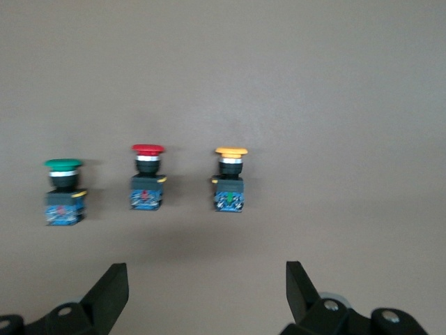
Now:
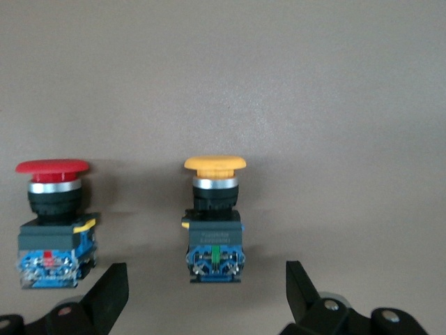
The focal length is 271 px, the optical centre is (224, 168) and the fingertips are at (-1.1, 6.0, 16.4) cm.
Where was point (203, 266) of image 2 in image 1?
[222, 203]
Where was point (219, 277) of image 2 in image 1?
[230, 209]
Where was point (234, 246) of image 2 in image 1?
[239, 193]
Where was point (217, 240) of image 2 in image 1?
[231, 189]
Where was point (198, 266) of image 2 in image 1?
[220, 203]
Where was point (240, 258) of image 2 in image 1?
[242, 200]
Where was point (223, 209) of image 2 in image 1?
[234, 174]
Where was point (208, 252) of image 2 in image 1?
[225, 195]
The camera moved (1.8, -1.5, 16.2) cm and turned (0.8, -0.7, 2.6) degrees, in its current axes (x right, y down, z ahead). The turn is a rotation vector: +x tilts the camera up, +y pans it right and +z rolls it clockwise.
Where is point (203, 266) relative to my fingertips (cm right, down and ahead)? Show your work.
In image 1: (222, 203)
Lens distortion: small
With the camera's turn undone = (222, 203) rotated by (-0.8, 0.7, -2.6) degrees = (227, 207)
Parallax in y = 207 - 266 = -59 px
Pixels from centre = 207 - 168 = 39 px
Depth = (focal length * move down - pixels from centre * move ahead) / parallax = (271 * (-1.5) - 39 * 16.2) / (-59) = (-406.5 - 631.8) / (-59) = -1038.3 / (-59) = 17.6 cm
Right of the camera = (x - centre x) * depth / focal length = (203 - 224) * 17.6 / 271 = -1.4 cm
Down from the camera = (y - centre y) * depth / focal length = (266 - 168) * 17.6 / 271 = 6.4 cm
From the fingertips = (right, down, depth) - fingertips = (-1.4, 6.4, 17.6) - (-1.1, 6.0, 16.4) = (-0.3, 0.4, 1.2) cm
Is that point where the fingertips would close? maybe
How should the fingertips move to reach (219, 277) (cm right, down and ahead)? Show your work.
In image 1: (230, 209)
Lens distortion: small
With the camera's turn undone = (230, 209) rotated by (-0.8, 0.7, -2.6) degrees = (235, 213)
Parallax in y = 213 - 277 = -64 px
Pixels from centre = 213 - 168 = 45 px
Depth = (focal length * move down - pixels from centre * move ahead) / parallax = (271 * (-1.5) - 45 * 16.2) / (-64) = (-406.5 - 729) / (-64) = -1135.5 / (-64) = 17.7 cm
Right of the camera = (x - centre x) * depth / focal length = (219 - 224) * 17.7 / 271 = -0.3 cm
Down from the camera = (y - centre y) * depth / focal length = (277 - 168) * 17.7 / 271 = 7.1 cm
From the fingertips = (right, down, depth) - fingertips = (-0.3, 7.1, 17.7) - (-1.1, 6.0, 16.4) = (0.8, 1.1, 1.3) cm
Is that point where the fingertips would close? maybe
